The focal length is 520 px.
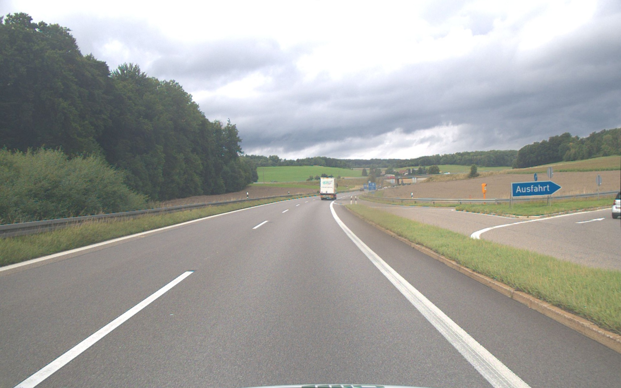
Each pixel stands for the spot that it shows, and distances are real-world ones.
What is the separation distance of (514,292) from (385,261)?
4217 millimetres

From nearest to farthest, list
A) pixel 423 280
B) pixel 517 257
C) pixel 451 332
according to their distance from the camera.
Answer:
pixel 451 332 → pixel 423 280 → pixel 517 257

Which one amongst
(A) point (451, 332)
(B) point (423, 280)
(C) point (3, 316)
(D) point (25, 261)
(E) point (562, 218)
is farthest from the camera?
(E) point (562, 218)

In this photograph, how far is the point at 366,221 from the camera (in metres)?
27.7

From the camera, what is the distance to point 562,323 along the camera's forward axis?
20.4 ft

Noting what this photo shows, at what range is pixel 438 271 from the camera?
33.4 ft

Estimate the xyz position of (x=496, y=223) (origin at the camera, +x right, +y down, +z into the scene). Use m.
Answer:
(8.73, 1.51, 25.20)

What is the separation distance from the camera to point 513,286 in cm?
797

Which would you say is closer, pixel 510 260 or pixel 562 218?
pixel 510 260

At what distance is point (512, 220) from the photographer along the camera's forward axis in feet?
90.4

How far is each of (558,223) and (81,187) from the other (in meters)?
21.1

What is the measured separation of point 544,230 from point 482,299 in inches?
598

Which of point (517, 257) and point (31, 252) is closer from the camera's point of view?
point (517, 257)

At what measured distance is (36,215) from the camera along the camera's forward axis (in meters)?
16.1

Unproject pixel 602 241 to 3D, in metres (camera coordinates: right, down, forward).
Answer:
(9.00, 1.52, 16.41)

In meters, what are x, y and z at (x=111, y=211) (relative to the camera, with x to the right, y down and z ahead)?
(-7.80, 0.77, 19.95)

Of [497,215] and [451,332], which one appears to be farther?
[497,215]

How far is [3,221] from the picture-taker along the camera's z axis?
1312 cm

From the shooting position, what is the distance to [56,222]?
14.4 m

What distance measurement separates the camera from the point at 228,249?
1407cm

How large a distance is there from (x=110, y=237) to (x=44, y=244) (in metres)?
3.86

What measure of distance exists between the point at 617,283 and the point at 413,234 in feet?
28.9

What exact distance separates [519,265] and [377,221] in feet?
48.7
